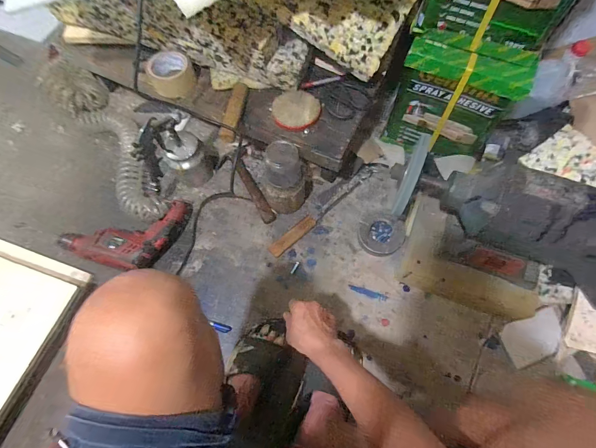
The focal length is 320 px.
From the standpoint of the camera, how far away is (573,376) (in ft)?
2.179

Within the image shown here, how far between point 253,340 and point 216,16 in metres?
0.685

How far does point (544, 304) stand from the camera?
2.266 feet

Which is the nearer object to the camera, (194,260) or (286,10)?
(286,10)

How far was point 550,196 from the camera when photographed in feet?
1.634

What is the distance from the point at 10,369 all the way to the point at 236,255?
1.622 feet

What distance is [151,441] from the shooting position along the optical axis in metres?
0.284

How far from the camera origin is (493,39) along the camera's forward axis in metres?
0.602

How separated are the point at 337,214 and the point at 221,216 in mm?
303

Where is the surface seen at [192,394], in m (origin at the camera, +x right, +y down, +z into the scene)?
(-0.087, 0.141, 0.266)

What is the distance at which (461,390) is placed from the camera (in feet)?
2.170

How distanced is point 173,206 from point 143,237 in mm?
102

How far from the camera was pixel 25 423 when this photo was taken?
2.250 feet

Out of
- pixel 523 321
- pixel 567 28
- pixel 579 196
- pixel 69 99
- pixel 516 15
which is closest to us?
pixel 579 196

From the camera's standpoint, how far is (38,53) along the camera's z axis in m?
1.202

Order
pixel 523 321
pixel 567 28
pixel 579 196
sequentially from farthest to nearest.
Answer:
1. pixel 567 28
2. pixel 523 321
3. pixel 579 196

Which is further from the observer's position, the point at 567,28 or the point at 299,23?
the point at 567,28

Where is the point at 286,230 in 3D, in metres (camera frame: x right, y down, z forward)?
(-0.030, 0.017, 0.804)

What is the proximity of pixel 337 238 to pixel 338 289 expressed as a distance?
129 millimetres

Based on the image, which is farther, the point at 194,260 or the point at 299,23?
the point at 194,260

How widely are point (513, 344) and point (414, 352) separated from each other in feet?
0.674

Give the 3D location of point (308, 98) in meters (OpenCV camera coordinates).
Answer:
(0.022, -0.279, 0.706)

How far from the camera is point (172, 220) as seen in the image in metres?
0.797
